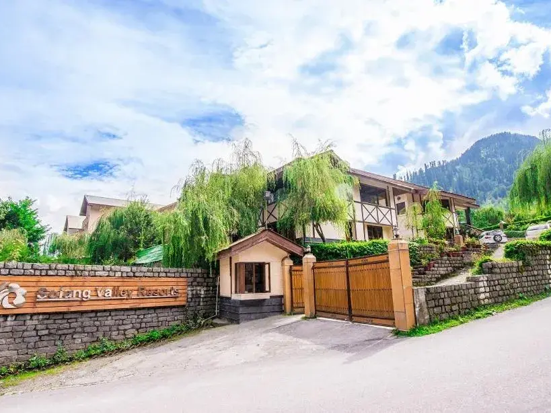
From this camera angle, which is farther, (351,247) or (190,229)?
(351,247)

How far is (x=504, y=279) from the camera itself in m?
9.37

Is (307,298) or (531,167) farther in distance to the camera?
(531,167)

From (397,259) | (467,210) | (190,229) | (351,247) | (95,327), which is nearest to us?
(397,259)

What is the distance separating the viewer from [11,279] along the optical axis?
27.5 ft

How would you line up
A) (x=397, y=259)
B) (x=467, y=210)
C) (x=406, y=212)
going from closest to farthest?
(x=397, y=259) < (x=406, y=212) < (x=467, y=210)

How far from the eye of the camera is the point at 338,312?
921 cm

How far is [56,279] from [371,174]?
14.3m

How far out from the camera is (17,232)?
2202cm

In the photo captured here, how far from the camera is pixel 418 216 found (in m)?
20.3

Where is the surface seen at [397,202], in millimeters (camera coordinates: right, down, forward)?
(8226, -294, 22848)

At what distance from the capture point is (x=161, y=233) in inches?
507

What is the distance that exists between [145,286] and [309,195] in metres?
7.05

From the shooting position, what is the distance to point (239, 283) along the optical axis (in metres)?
11.3

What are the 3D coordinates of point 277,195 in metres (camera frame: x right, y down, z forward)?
(0.10, -0.52, 16.09)

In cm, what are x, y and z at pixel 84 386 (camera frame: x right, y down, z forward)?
(-373, 351, 667)

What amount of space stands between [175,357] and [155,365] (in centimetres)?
55

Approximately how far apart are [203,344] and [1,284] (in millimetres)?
5077

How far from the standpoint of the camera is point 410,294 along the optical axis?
734 centimetres

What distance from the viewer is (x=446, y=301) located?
7.84m

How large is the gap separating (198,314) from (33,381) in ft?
15.9

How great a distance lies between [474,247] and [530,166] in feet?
14.3

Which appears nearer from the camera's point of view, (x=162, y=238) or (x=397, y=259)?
(x=397, y=259)
